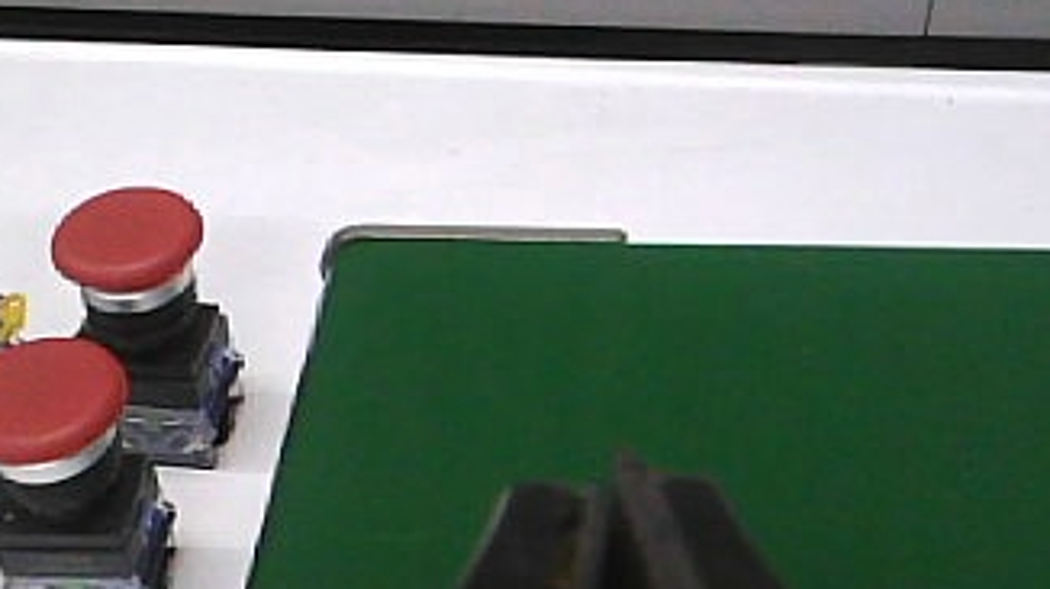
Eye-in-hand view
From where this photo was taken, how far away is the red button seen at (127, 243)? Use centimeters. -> Around 40.3 centimeters.
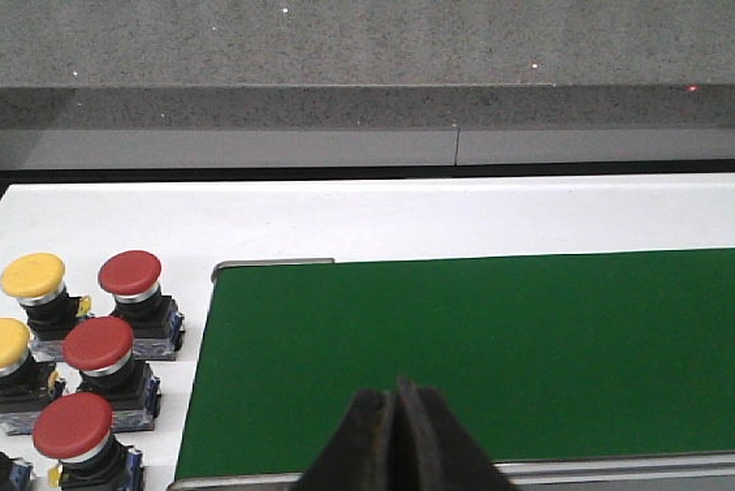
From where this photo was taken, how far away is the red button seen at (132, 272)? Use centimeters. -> Around 40.5 centimeters.
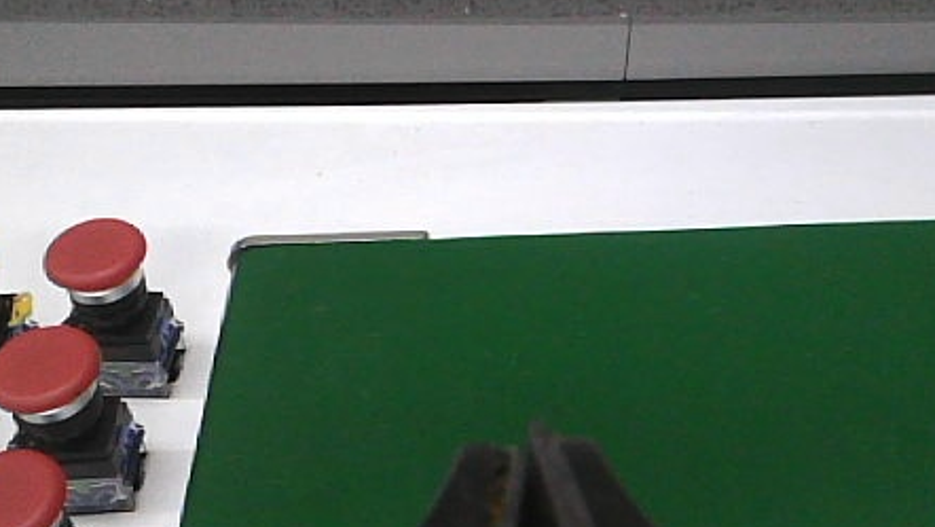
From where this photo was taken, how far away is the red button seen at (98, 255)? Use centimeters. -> Around 40.4 centimeters.
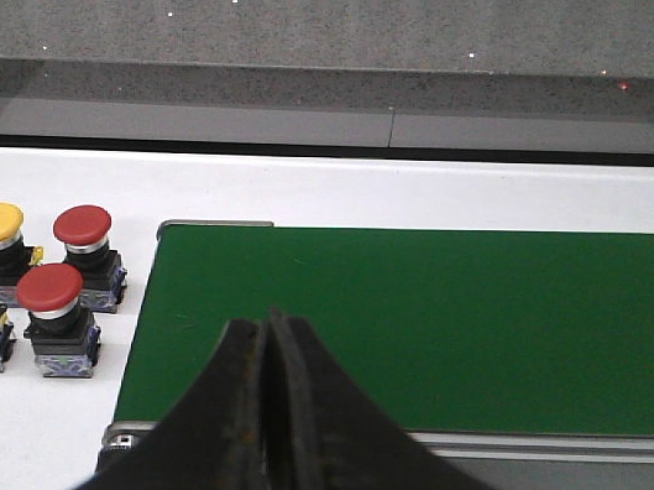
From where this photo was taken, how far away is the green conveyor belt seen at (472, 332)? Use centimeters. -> Around 34.3 centimeters.
